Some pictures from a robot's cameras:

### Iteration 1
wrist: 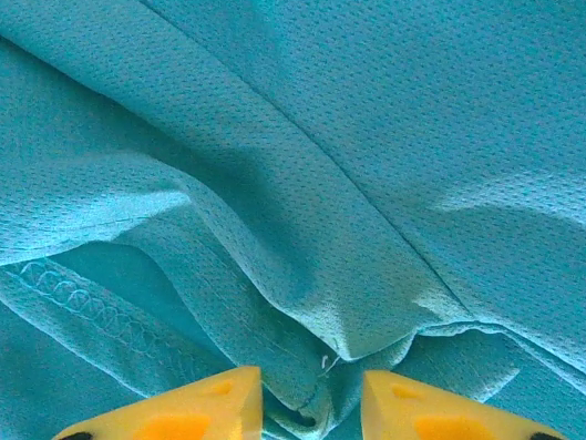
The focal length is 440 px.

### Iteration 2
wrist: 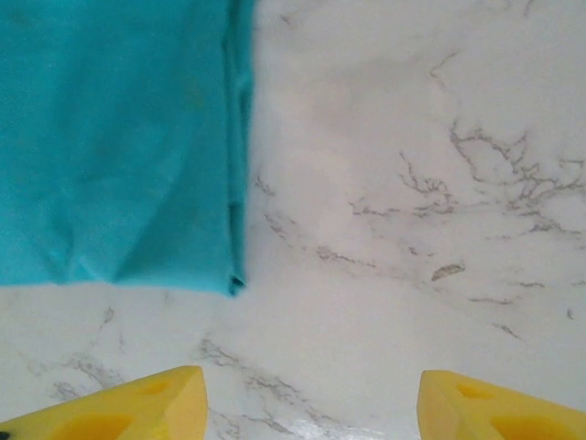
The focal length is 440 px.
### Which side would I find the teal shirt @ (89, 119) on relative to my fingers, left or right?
Left.

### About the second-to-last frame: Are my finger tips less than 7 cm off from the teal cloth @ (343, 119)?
Yes.

